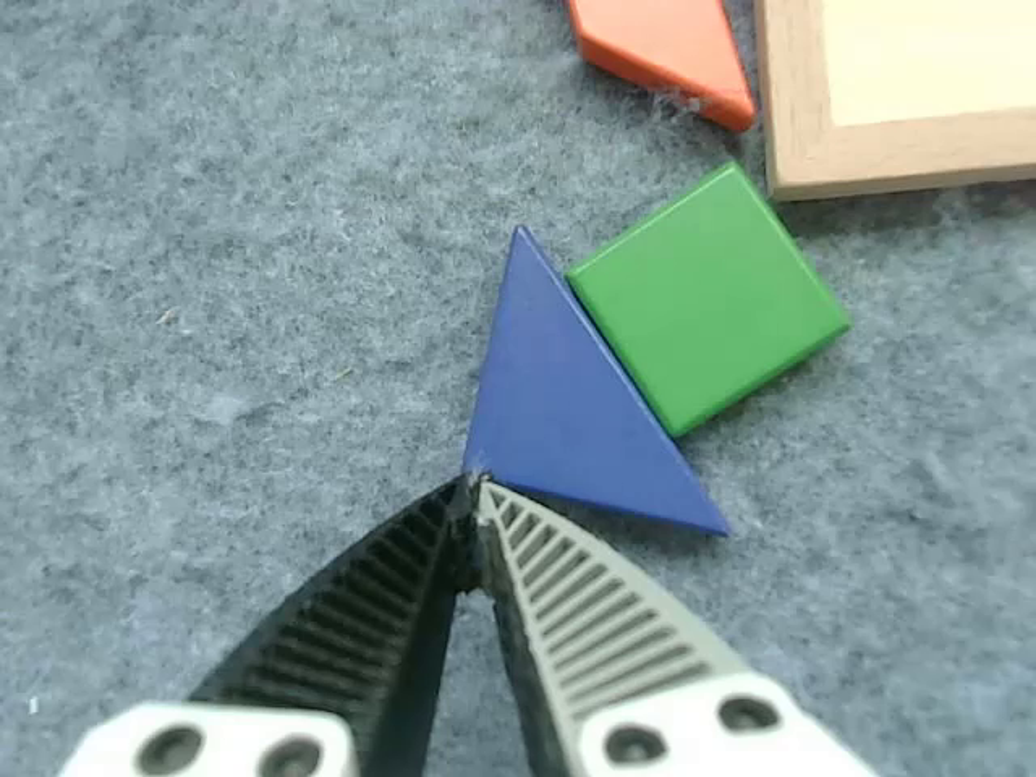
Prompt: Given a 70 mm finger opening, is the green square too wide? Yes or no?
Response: no

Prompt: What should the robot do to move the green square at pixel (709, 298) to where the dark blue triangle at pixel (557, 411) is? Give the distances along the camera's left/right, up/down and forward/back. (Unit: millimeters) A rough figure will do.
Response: left: 26 mm, down: 19 mm, forward: 3 mm

